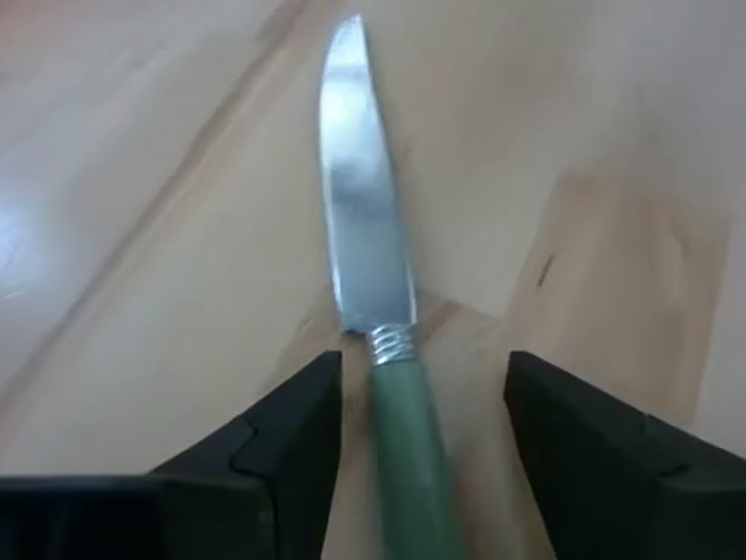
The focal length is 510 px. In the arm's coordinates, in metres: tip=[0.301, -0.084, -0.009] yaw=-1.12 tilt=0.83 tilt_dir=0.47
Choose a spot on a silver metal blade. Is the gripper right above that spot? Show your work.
Silver metal blade: pixel (370, 234)
Where the gripper would land: (428, 373)
Error right in the picture ≈ -0.013 m
Error up in the picture ≈ 0.035 m
Picture right, in the arm's axes = (cos(yaw), sin(yaw)) = (cos(-1.12), sin(-1.12)) = (0.436, -0.900)
Picture up, in the arm's axes = (-sin(yaw), cos(yaw)) = (0.900, 0.436)
Move = error right · picture right + error up · picture up = -0.013 · (0.436, -0.900) + 0.035 · (0.900, 0.436) = (0.026, 0.027) m
Goal = tip + move = (0.301, -0.084) + (0.026, 0.027) = (0.327, -0.057) m
Length of the move = √(0.026² + 0.027²) = 0.037 m
Lined up (within 0.02 m)? 0.037 ≥ 0.02, so no
